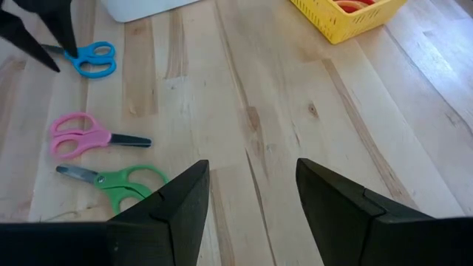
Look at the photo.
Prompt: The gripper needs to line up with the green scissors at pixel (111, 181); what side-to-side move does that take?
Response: Left: 134 millimeters

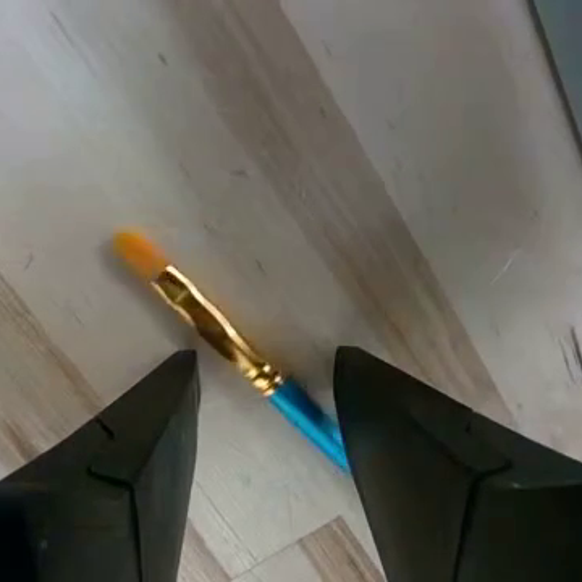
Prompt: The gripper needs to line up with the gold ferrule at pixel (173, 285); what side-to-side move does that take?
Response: Left: 21 millimeters

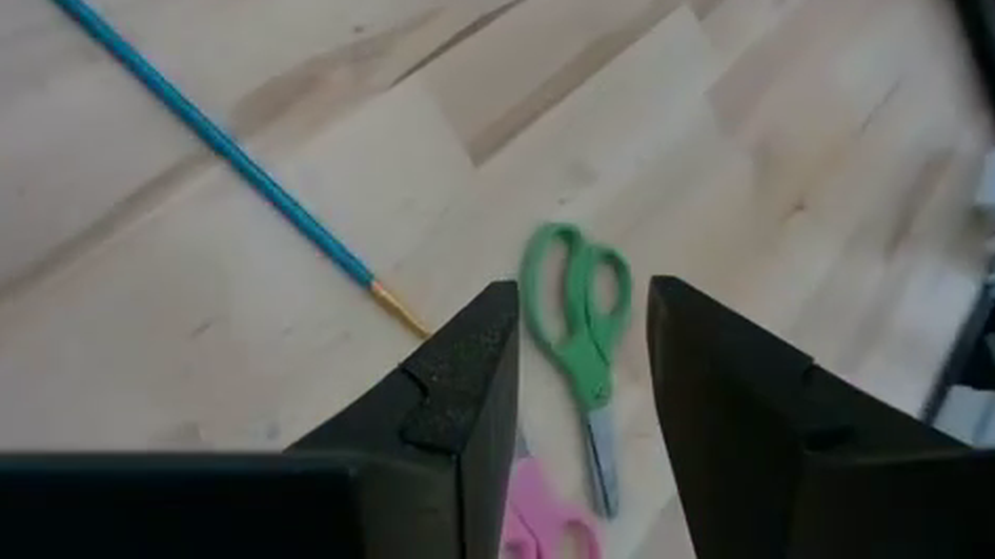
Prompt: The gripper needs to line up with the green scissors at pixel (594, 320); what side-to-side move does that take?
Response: Right: 19 millimeters

